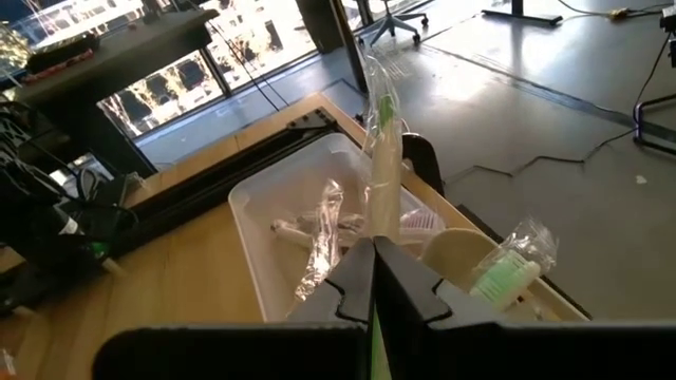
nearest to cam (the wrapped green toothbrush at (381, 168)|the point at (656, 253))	the wrapped green toothbrush at (381, 168)
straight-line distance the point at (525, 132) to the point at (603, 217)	58.7 cm
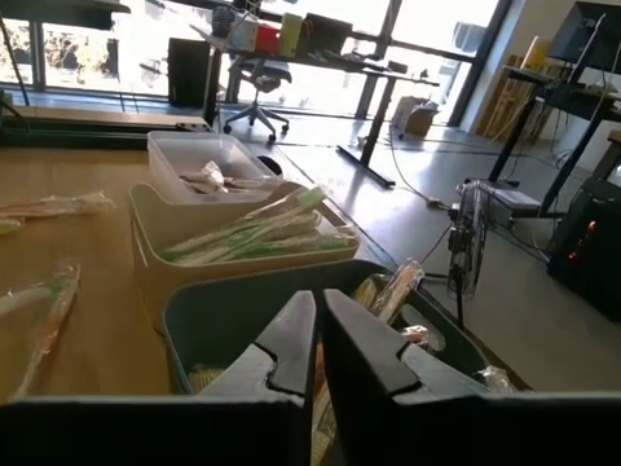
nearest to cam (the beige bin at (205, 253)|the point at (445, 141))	the beige bin at (205, 253)
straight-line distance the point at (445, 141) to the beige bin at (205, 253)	477.7 cm
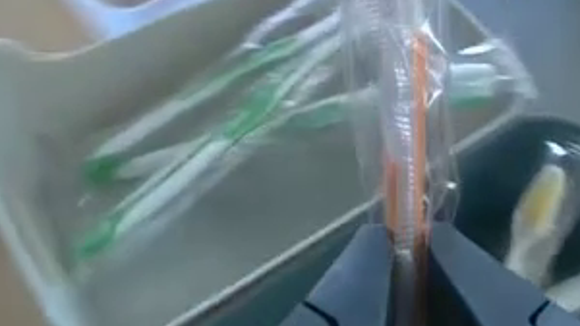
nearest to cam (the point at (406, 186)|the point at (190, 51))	the point at (406, 186)
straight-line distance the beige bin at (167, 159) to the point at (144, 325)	6.9 cm
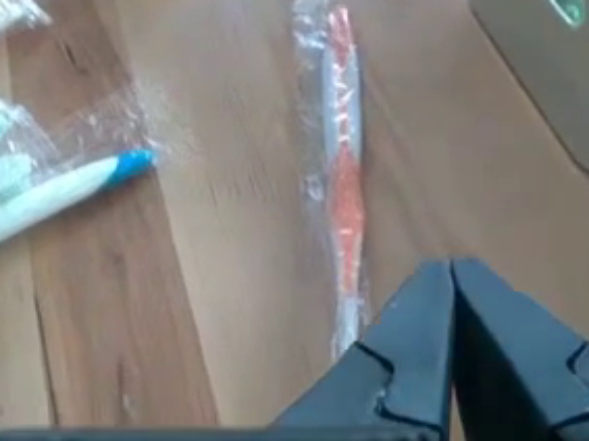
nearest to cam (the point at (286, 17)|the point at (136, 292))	the point at (136, 292)
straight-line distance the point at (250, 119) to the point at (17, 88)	9.0 cm
